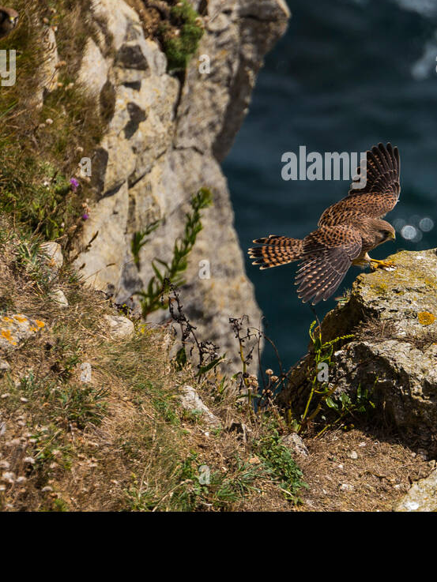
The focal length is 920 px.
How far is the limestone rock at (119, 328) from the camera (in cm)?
761.7
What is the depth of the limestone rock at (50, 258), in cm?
798.4
